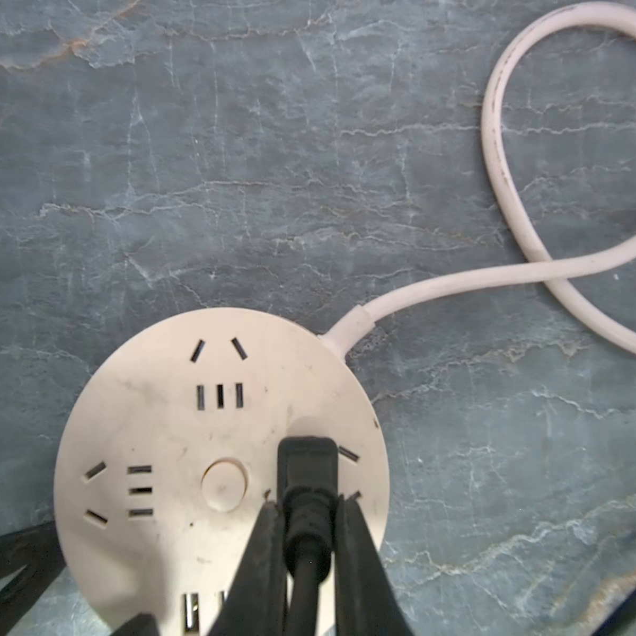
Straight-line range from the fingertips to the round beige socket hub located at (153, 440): 56 millimetres.
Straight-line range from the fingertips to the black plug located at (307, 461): 14 millimetres.
